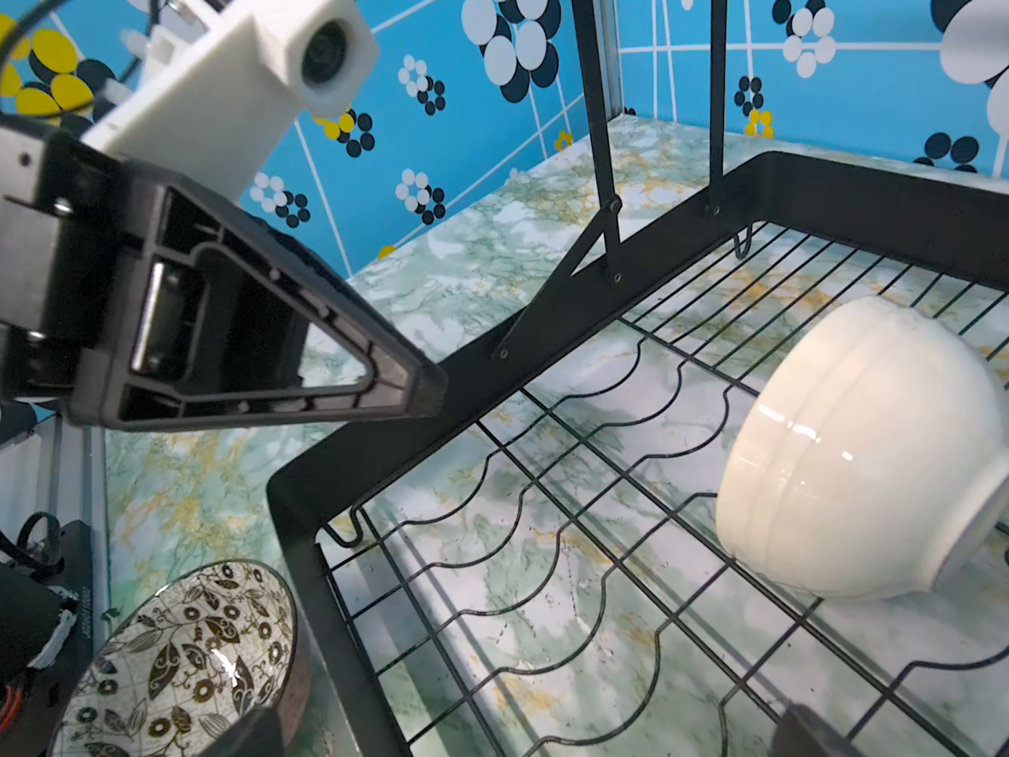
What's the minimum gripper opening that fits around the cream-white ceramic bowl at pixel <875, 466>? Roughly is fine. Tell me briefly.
That'd be about 9 cm.
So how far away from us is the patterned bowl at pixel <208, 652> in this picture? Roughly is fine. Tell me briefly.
Around 28 cm.
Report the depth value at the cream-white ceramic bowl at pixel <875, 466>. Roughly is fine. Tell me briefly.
The camera is 16 cm from the cream-white ceramic bowl at pixel <875, 466>.
